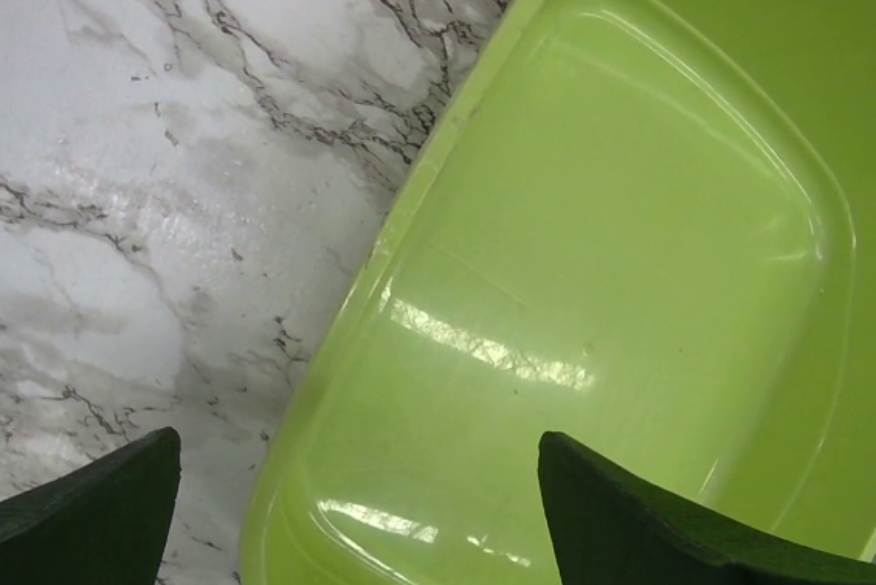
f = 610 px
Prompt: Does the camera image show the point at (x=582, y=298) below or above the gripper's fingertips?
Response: In the camera image, the point at (x=582, y=298) is above the gripper's fingertips.

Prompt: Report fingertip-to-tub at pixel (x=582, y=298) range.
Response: 8.1 inches in a straight line.

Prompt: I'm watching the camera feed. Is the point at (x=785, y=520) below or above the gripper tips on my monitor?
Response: The point at (x=785, y=520) appears below the gripper tips in the photo.

